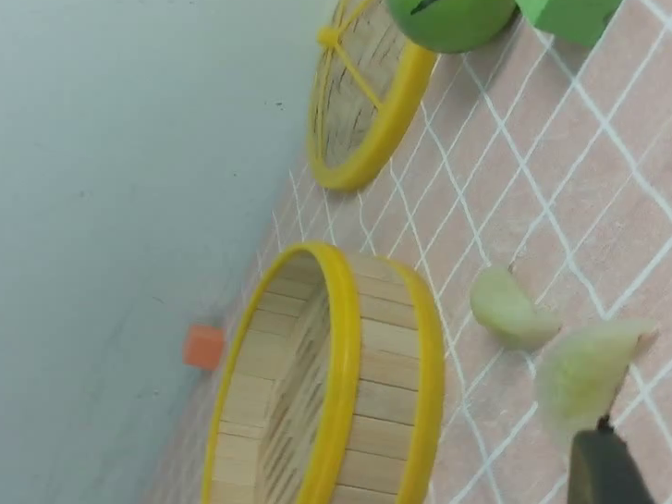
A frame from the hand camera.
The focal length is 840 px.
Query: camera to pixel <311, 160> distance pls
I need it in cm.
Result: 69.9 centimetres
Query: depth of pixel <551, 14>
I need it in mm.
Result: 388 millimetres
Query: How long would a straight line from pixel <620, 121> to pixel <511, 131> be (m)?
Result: 0.091 metres
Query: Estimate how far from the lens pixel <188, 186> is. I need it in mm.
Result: 859 millimetres
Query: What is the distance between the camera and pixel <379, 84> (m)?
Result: 0.601 metres
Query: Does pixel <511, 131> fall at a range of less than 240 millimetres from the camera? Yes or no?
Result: no
